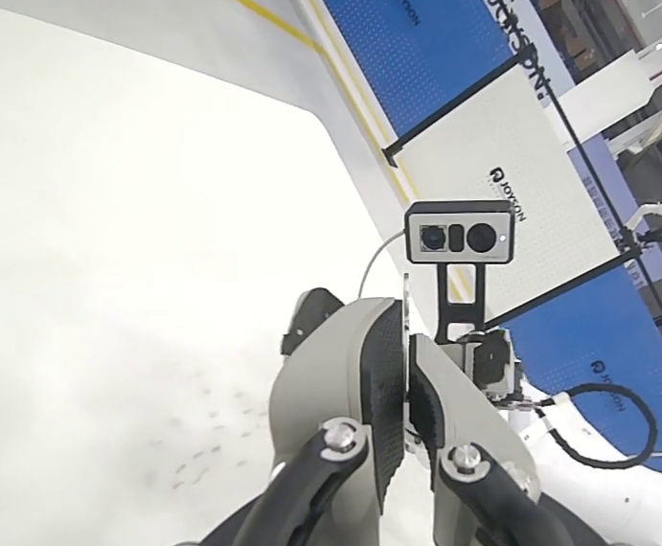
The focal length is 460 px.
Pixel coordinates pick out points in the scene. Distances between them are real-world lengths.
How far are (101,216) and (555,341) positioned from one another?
283.7cm

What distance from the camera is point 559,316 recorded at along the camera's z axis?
8.694ft

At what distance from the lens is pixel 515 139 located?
2745 millimetres

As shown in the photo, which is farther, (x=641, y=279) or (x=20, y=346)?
(x=641, y=279)

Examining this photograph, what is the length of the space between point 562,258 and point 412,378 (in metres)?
2.896

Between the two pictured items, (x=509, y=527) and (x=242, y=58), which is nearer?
(x=509, y=527)

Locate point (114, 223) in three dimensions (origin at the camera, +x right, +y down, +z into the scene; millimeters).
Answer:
(-146, -32, 343)

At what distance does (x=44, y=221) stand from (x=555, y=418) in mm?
343

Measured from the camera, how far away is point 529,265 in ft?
9.081

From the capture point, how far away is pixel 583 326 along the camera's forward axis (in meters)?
2.572

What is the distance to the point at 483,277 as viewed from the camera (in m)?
0.284

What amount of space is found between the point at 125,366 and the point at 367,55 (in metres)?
3.269

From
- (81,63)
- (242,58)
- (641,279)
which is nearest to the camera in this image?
(81,63)

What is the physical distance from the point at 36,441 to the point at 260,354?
0.176 meters

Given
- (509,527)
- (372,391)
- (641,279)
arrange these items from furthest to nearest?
(641,279), (372,391), (509,527)

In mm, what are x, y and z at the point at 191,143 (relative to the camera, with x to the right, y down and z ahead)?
(-124, -115, 457)

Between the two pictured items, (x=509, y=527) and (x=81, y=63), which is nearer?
(x=509, y=527)

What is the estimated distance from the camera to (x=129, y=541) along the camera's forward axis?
0.789ft

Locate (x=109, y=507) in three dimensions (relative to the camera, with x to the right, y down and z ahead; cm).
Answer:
(-11.7, 12.2, 24.2)

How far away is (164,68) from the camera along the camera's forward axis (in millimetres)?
481

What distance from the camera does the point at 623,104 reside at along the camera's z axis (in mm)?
4750

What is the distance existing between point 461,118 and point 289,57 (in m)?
1.064

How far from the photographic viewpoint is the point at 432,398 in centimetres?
10.1
